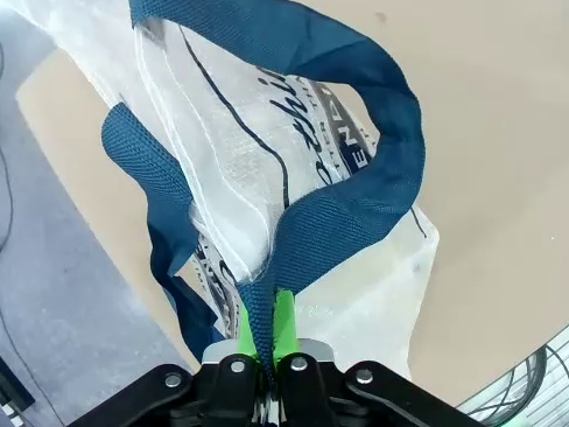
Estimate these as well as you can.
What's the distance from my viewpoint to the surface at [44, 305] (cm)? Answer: Roughly 143.7 centimetres from the viewpoint.
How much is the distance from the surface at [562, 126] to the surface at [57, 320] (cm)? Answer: I get 166.9 centimetres.
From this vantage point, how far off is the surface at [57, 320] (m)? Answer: I'd say 1.445 metres.
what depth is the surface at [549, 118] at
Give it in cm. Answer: The surface at [549, 118] sits about 37.9 centimetres away.
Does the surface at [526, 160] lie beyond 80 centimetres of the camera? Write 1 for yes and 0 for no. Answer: 0
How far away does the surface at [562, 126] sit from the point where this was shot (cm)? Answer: 37.9 centimetres from the camera.
